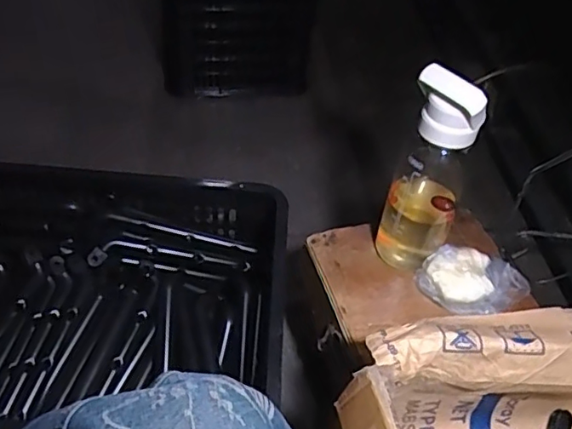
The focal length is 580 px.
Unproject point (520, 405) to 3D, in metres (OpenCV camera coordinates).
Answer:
(0.260, 0.212, 0.640)

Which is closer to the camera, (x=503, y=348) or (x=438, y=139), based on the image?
(x=503, y=348)

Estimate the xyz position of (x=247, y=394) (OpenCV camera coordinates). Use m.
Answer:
(-0.030, 0.139, 0.446)

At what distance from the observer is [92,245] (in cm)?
74.5

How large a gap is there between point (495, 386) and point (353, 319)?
0.635ft

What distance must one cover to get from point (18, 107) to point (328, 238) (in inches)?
35.42

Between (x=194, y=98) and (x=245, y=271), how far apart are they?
68.6 cm

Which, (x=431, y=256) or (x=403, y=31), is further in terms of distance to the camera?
(x=403, y=31)

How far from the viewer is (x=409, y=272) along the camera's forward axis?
0.788 metres

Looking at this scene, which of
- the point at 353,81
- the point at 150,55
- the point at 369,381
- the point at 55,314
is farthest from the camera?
the point at 353,81

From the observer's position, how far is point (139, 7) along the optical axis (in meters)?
1.163

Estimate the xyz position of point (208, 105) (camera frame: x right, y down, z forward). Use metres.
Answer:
(-0.184, -0.258, 1.364)

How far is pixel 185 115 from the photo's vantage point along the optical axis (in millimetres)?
1327

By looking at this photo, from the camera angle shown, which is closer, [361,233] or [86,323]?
[86,323]

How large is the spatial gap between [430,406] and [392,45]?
109.8 cm

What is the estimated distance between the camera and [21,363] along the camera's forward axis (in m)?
0.672

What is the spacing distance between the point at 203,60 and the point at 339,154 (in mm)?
371

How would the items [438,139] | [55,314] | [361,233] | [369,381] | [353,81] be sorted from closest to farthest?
[369,381]
[438,139]
[55,314]
[361,233]
[353,81]

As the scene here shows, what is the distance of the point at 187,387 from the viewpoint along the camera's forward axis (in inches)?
16.61

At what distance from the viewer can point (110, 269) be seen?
0.752m

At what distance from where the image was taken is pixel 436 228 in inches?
28.81

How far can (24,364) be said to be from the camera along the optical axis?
67.1 cm

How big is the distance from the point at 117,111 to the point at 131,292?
66.9cm
